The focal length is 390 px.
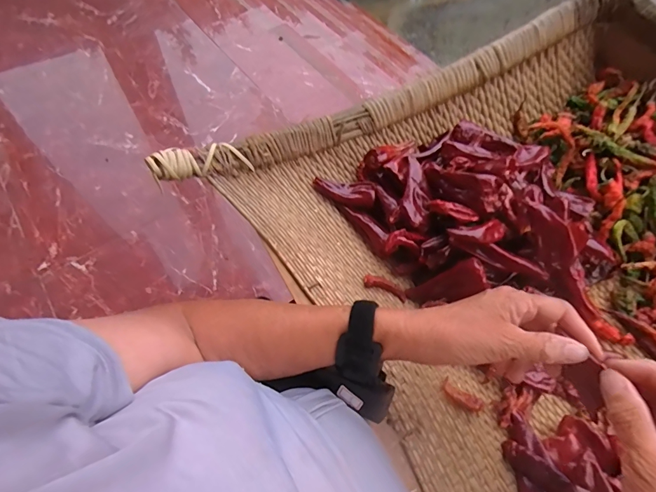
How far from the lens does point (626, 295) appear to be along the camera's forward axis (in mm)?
438

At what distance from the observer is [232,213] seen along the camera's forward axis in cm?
102.3

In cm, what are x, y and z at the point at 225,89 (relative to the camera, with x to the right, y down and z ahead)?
(-32.2, -49.0, 121.6)

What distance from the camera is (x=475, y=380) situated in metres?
0.410

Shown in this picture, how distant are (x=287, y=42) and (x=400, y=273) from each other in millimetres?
1227

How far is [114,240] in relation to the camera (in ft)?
3.133

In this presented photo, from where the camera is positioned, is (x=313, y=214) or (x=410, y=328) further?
(x=313, y=214)

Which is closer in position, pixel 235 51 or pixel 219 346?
pixel 219 346

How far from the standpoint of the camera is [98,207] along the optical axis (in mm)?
995

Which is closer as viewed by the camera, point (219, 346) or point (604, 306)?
point (219, 346)

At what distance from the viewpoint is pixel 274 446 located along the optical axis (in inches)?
9.34

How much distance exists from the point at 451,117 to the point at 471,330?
361 millimetres

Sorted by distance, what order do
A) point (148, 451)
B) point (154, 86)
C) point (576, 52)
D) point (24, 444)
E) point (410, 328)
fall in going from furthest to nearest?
point (154, 86)
point (576, 52)
point (410, 328)
point (148, 451)
point (24, 444)

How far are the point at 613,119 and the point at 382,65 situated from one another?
1.494 meters

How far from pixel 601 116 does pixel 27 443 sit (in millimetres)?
642

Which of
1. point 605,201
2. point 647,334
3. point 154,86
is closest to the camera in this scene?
point 647,334

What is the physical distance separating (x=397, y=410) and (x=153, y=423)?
0.786ft

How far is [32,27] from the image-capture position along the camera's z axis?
118.6 centimetres

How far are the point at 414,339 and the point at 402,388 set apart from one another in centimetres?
11.4

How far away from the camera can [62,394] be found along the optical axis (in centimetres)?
19.3

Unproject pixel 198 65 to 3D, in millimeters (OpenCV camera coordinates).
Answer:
(-427, -595, 1280)

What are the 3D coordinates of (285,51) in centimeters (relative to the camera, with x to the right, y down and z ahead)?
(-14.9, -68.6, 136.4)

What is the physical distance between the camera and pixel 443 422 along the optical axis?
37.7 cm
